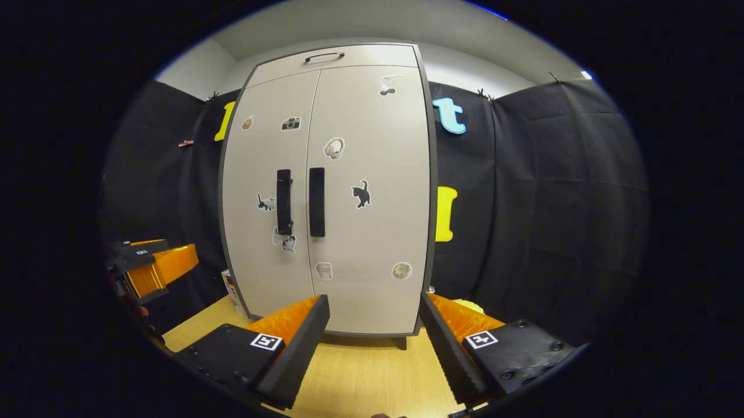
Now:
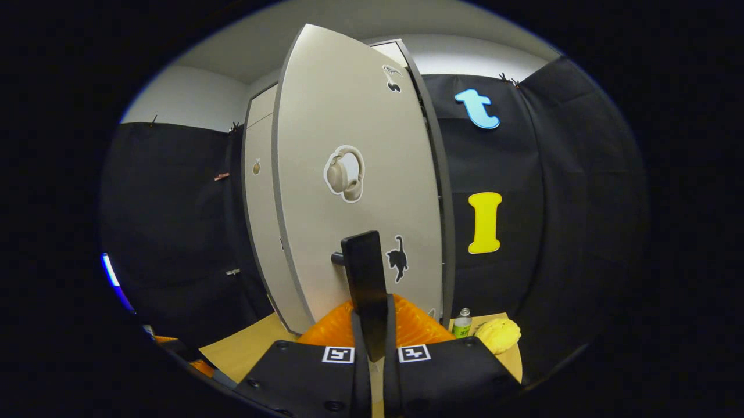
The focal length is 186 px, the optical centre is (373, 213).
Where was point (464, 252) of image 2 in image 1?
hidden
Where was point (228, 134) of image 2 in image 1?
[204, 103]
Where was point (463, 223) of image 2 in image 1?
hidden
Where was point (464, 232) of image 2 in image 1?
hidden
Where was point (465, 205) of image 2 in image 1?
hidden
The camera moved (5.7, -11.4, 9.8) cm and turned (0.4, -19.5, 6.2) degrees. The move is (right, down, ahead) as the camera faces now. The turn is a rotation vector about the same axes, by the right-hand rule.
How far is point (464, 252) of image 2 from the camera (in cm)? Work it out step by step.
Same point in image 1: hidden, so can't triangulate
Estimated depth: about 58.6 cm
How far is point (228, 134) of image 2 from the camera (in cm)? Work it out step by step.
Same point in image 1: (204, 103)
Lens distortion: too large to triangulate
Estimated depth: about 79.7 cm
